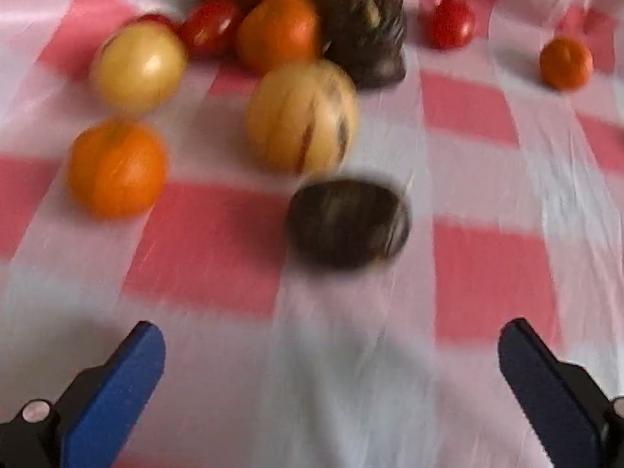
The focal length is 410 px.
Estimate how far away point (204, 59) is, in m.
0.207
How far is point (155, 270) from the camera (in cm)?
13.9
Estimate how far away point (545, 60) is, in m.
0.243
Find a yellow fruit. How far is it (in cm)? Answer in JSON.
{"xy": [139, 66], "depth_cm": 15.9}
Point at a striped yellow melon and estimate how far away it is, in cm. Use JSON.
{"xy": [302, 116], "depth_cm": 14.5}
